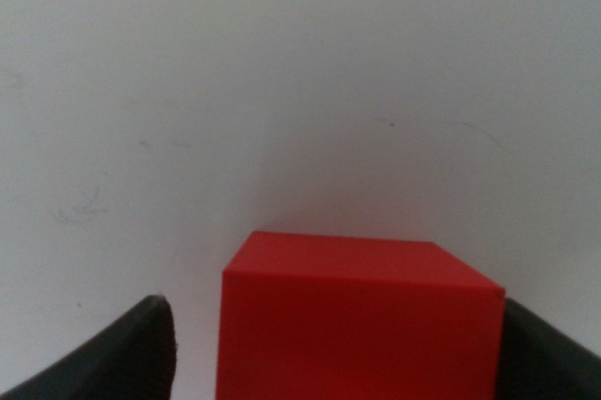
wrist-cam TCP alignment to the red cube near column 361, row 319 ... 0.6 cm right and 1.7 cm up.
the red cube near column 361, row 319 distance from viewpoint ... 9.5 cm.
